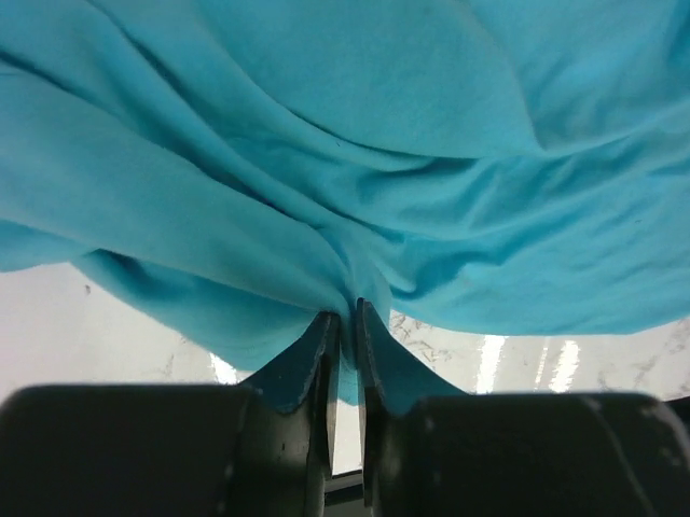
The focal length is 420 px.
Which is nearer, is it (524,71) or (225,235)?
(225,235)

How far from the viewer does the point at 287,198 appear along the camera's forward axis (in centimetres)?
16.4

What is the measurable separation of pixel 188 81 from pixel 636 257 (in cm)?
26.6

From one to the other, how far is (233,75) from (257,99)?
0.033 feet

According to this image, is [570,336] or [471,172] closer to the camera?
[471,172]

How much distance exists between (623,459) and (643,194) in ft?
0.82

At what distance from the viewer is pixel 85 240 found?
13.5cm

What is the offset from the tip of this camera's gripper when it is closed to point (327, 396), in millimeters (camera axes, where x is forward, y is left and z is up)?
(-46, 4, -15)

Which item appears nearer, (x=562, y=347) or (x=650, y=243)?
(x=650, y=243)

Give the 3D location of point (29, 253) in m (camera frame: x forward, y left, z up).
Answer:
(0.151, 0.116, 0.002)

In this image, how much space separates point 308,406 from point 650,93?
21.2 centimetres

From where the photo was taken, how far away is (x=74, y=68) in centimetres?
12.7

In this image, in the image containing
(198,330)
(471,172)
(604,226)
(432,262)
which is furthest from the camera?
(604,226)

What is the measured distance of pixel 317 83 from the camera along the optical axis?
0.472 ft

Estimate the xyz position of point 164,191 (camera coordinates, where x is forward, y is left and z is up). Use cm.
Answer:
(13.5, 6.0, 2.2)

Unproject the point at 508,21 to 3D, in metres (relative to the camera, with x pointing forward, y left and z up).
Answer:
(0.166, -0.062, 0.095)

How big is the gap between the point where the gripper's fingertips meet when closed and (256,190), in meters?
0.06

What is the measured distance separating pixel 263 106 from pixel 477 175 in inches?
4.09

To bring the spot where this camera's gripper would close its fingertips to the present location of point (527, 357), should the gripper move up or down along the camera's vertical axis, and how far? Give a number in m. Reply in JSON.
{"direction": "down", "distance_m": 0.046}

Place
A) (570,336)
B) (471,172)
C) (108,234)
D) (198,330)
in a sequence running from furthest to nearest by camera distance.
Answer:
(570,336) > (471,172) > (198,330) > (108,234)

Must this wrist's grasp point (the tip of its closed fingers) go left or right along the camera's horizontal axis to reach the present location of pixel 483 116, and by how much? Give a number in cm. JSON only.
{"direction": "right", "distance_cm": 5.1}

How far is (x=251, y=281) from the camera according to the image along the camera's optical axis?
149 millimetres

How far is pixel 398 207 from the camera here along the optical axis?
0.18 meters

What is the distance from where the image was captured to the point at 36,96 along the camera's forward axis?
0.12 m

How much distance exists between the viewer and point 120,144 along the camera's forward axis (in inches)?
5.09

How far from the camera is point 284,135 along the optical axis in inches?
6.03

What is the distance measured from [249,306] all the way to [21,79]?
0.10 m
